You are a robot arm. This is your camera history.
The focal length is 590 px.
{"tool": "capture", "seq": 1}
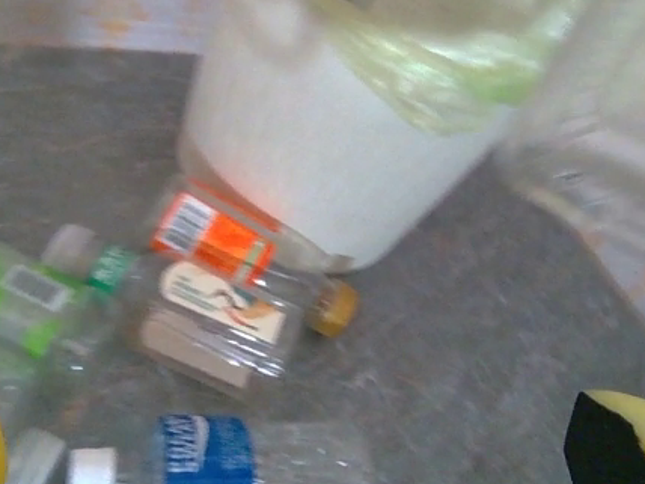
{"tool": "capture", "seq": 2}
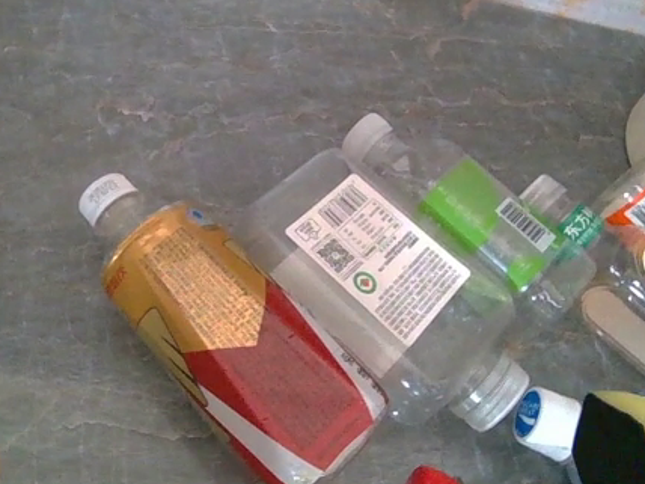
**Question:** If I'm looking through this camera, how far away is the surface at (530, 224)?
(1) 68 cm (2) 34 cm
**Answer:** 2

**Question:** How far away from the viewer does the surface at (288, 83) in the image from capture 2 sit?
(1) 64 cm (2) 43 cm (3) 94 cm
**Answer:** 2

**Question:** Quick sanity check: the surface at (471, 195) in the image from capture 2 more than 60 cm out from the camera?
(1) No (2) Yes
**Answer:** 1

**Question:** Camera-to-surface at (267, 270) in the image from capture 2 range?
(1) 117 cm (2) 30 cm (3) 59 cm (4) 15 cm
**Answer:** 2

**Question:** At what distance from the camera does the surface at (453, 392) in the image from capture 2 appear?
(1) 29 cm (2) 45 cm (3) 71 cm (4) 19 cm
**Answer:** 1

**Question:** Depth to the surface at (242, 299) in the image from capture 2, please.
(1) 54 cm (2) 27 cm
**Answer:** 2

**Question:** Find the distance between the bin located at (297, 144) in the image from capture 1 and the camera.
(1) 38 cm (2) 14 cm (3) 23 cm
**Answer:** 1

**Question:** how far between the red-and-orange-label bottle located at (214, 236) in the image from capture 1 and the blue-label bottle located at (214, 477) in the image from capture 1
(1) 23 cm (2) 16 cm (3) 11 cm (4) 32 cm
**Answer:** 2

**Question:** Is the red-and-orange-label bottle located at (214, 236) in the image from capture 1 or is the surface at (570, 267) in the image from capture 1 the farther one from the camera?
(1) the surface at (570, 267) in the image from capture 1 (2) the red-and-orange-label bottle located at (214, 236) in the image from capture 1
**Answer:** 1

